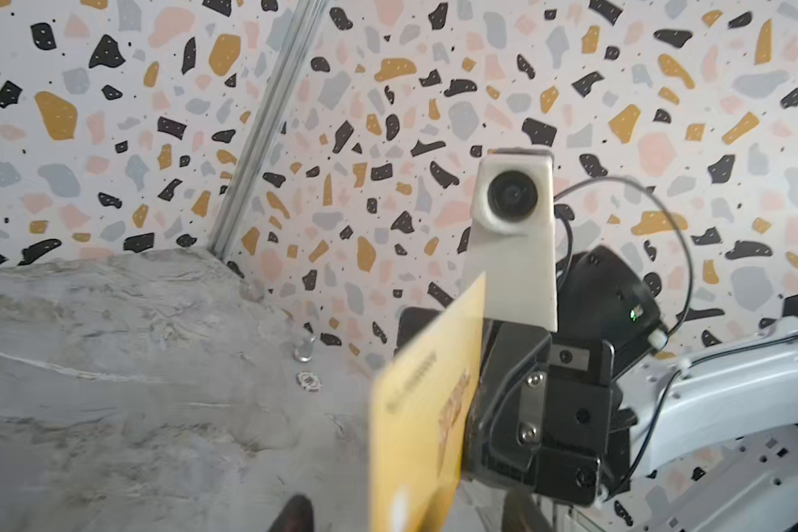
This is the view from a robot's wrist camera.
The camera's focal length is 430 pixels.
Give the along-axis distance from the fingertip plane to the yellow credit card. (Unit: centimeters)
0.7 centimetres
by how far is the yellow credit card above or below the gripper axis in the wrist cam image
(Unit: centimeters)
2.8 centimetres up
Sideways, where's the yellow credit card compared to the fingertips, in centimeters?
0.4 centimetres to the right
